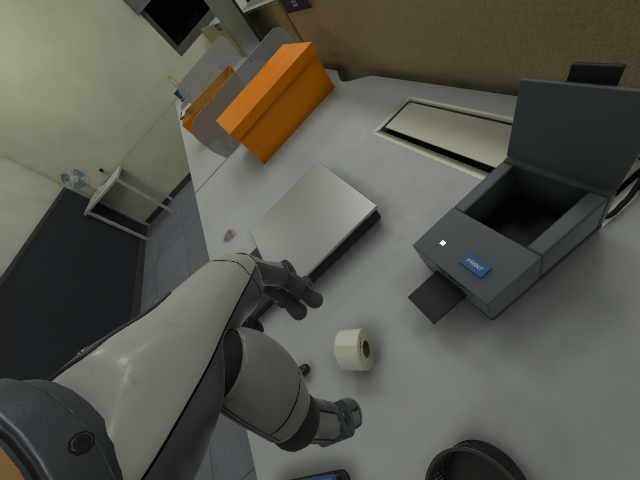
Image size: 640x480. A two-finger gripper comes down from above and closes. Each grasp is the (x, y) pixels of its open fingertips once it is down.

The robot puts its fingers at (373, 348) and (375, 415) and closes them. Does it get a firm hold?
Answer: No

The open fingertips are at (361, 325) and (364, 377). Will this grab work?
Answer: Yes

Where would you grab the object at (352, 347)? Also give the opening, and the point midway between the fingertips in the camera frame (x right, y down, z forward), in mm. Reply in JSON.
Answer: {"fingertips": [[357, 380], [360, 322]], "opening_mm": 84, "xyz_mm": [61, 172, 399]}

